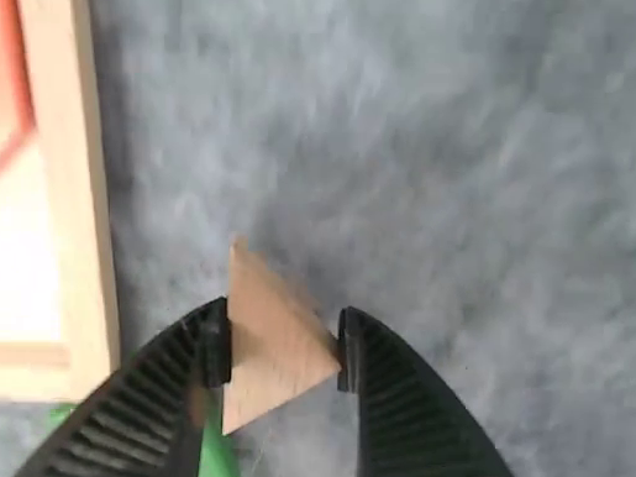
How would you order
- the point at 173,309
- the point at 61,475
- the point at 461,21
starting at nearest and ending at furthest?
the point at 61,475 → the point at 461,21 → the point at 173,309

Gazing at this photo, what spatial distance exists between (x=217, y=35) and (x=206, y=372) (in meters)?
0.065

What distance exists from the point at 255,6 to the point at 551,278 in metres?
0.087

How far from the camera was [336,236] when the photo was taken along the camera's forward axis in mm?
125

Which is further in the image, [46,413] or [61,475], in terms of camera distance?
[46,413]

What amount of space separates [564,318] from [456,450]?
0.060 m

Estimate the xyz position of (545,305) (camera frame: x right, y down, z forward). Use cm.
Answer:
(5.2, 1.6, 13.1)

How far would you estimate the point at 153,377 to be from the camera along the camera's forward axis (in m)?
0.098

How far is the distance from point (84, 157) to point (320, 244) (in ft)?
0.172

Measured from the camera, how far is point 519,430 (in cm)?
14.5

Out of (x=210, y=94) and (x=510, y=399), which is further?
(x=510, y=399)

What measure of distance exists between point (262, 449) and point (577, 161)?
0.103m

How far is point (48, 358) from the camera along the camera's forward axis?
0.127m

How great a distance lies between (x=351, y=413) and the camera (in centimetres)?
14.2

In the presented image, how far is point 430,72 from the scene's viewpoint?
11.1 cm

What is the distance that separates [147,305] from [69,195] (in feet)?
0.111

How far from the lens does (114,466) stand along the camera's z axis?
0.080m

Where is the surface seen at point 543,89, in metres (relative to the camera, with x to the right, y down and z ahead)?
(0.045, -0.029, 0.112)

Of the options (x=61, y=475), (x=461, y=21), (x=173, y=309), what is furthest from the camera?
(x=173, y=309)

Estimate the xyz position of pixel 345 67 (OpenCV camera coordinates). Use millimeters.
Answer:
(5, -34, 110)

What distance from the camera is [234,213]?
0.401 ft

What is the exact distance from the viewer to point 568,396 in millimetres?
141

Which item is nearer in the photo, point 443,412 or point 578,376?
point 443,412
